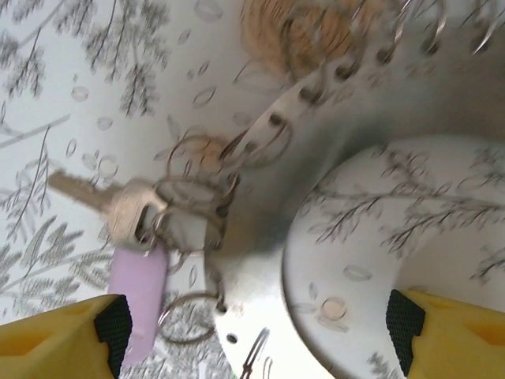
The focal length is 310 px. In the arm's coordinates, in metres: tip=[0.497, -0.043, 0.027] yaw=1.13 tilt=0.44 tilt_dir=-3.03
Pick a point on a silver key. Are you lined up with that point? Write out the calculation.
Silver key: pixel (130, 208)
Spot straight below the gripper: (266, 292)
Offset right in the image ≈ -0.051 m
Offset up in the image ≈ 0.028 m
Image right, in the arm's axes = (cos(yaw), sin(yaw)) = (cos(1.13), sin(1.13)) = (0.427, 0.904)
Image up, in the arm's axes = (-sin(yaw), cos(yaw)) = (-0.904, 0.427)
Move = offset right × image right + offset up × image up = -0.051 × (0.427, 0.904) + 0.028 × (-0.904, 0.427) = (-0.047, -0.034) m
Goal = tip + move = (0.497, -0.043) + (-0.047, -0.034) = (0.450, -0.077) m
Distance to move = √((-0.047)² + (-0.034)²) = 0.058 m
Lined up (within 0.02 m)? 0.058 ≥ 0.02, so no
